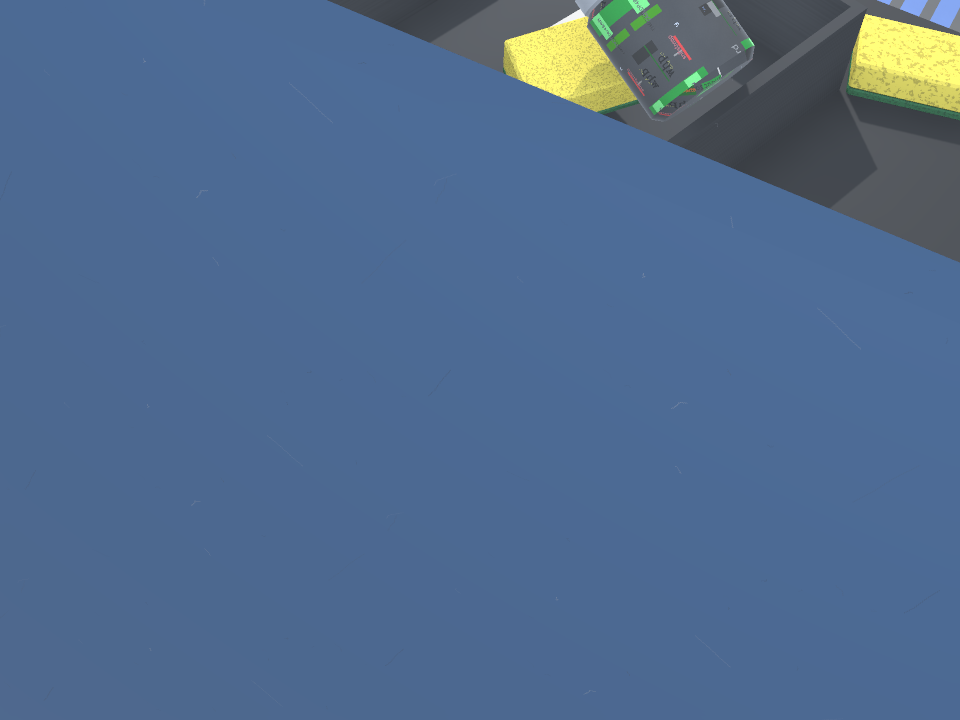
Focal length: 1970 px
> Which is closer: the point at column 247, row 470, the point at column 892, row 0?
point at column 247, row 470
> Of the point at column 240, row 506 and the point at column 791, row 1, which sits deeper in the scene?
point at column 791, row 1
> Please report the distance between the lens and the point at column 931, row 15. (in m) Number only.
2.69
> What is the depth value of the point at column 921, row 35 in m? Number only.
1.42
